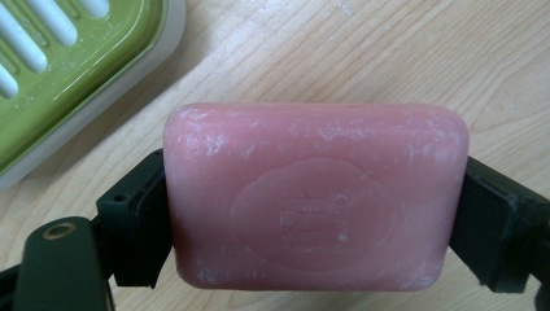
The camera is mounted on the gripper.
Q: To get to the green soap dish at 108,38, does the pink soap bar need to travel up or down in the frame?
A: Up
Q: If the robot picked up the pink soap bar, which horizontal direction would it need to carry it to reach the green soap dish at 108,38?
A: Left
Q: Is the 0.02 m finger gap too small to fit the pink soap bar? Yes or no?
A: Yes
